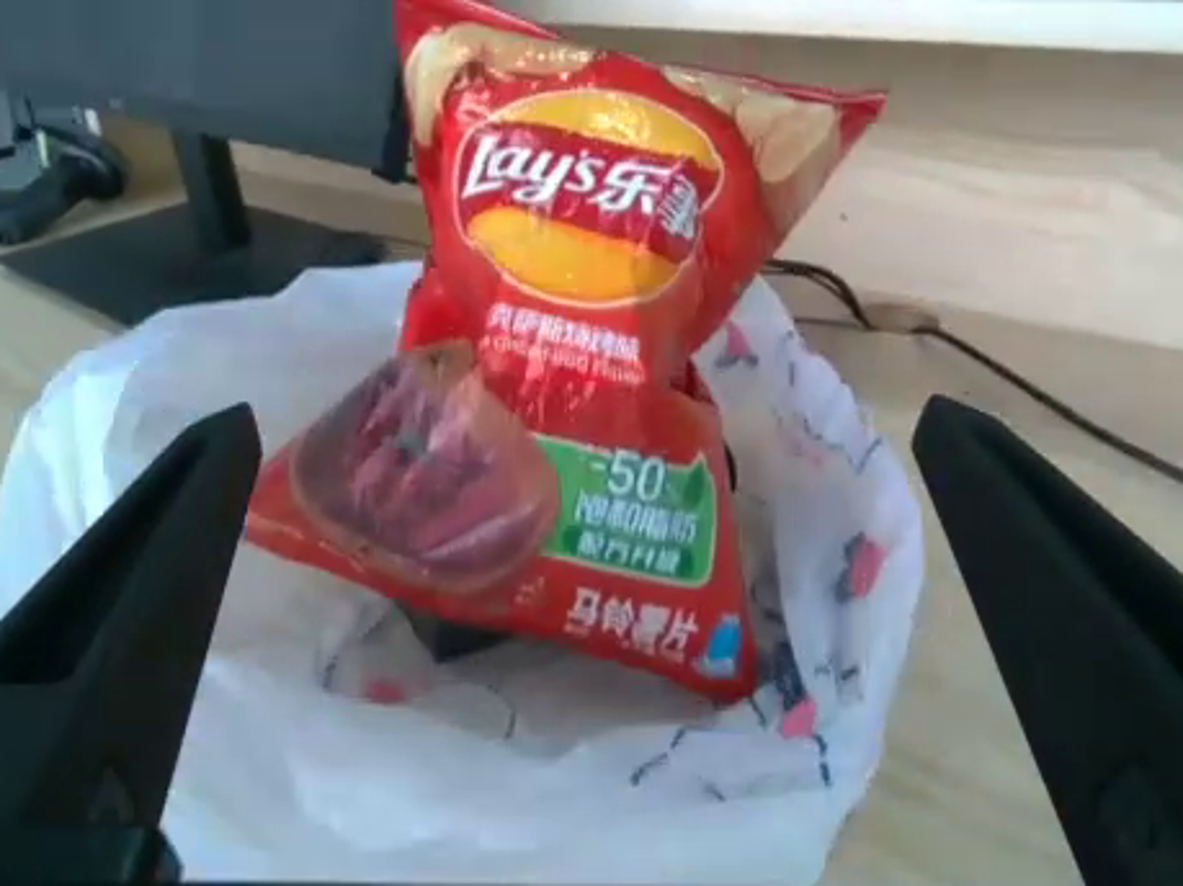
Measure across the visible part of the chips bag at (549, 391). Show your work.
True size ≈ 15.9 cm
Endpoints: (496, 626), (626, 58)
Apparent size = √((626 - 496)² + (626 - 58)²) = 583 px
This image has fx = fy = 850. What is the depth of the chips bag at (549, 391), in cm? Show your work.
Distance = focal length · true size / apparent size = 850 · 15.9 / 583 = 23.2 cm
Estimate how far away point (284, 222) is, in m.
0.667
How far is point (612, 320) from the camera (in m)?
0.212
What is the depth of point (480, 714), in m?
0.263
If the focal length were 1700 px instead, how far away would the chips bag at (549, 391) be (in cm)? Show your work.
Distance = focal length · true size / apparent size = 1700 · 15.9 / 583 = 46.4 cm
